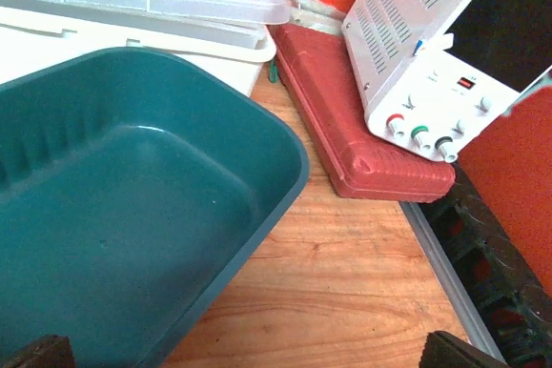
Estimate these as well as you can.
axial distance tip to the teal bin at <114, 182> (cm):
17.3
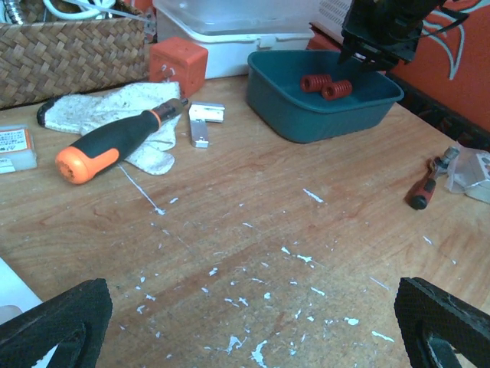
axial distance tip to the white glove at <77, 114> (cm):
26.8
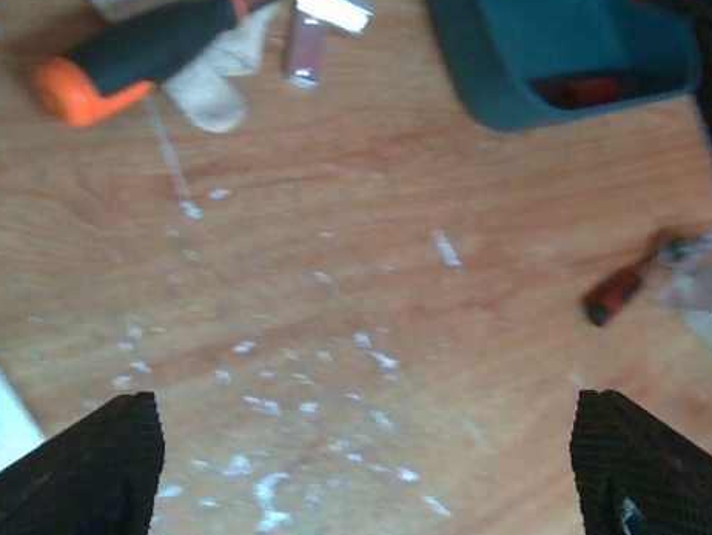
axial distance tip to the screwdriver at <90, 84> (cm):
19.8
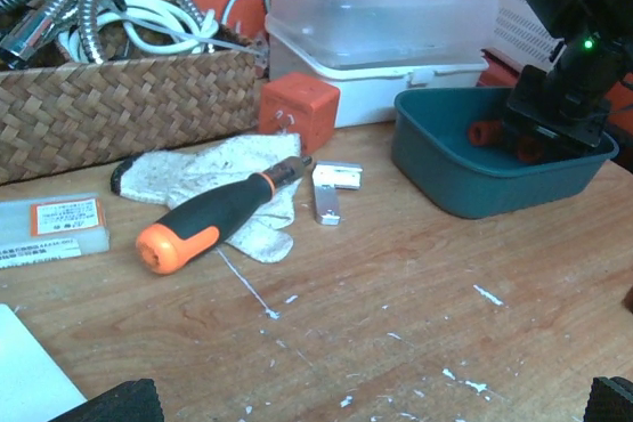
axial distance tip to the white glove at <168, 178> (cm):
28.6
